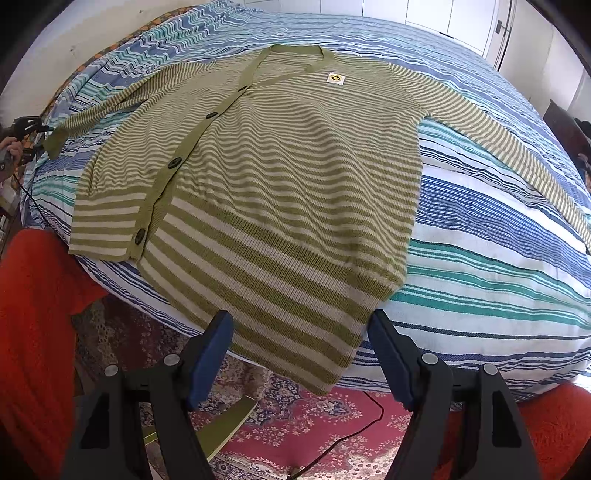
Query: Find the depth of the spot at (342, 198). Answer in centimetres.
Result: Somewhere near 14.1 cm.
Query: How far off is the patterned red rug near (295, 417) from the spot at (311, 238) (centimetres)?
Result: Roughly 55.1 cm in a straight line.
Query: The spot at (396, 78) and the spot at (449, 295): distance (centimetres)?
Result: Around 35.0 cm, point to point.
